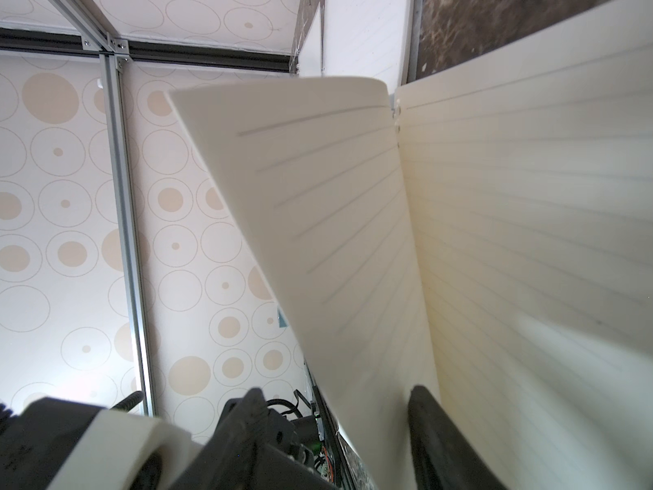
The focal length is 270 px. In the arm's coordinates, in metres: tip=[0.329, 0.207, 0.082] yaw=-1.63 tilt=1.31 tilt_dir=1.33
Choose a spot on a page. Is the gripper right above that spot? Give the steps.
Page: pixel (296, 147)
Going straight down, the gripper lands at: (501, 364)
Offset right in the image ~ -0.007 m
Offset up in the image ~ 0.078 m
Image right, in the arm's axes = (cos(yaw), sin(yaw)) = (cos(-1.63), sin(-1.63)) = (-0.059, -0.998)
Image up, in the arm's axes = (-sin(yaw), cos(yaw)) = (0.998, -0.059)
Move = offset right * image right + offset up * image up = -0.007 * (-0.059, -0.998) + 0.078 * (0.998, -0.059) = (0.078, 0.002) m
Goal = tip + move = (0.329, 0.207) + (0.078, 0.002) = (0.407, 0.209) m
Length of the move = sqrt(0.078**2 + 0.002**2) = 0.078 m
Lined up (within 0.02 m)? 0.078 >= 0.02, so no
